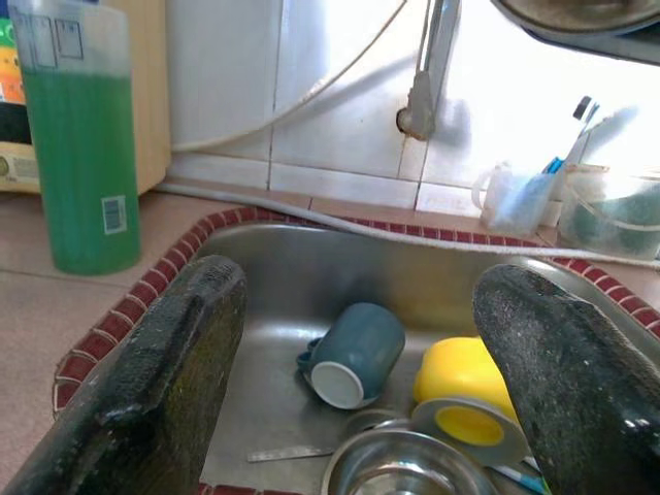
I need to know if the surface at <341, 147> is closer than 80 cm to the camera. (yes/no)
yes
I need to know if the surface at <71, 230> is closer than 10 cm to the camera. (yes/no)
no
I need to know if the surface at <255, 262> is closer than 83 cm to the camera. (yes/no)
yes
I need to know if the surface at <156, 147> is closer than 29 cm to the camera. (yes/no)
no
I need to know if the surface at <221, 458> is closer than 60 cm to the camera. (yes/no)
yes
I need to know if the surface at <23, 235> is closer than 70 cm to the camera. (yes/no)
yes
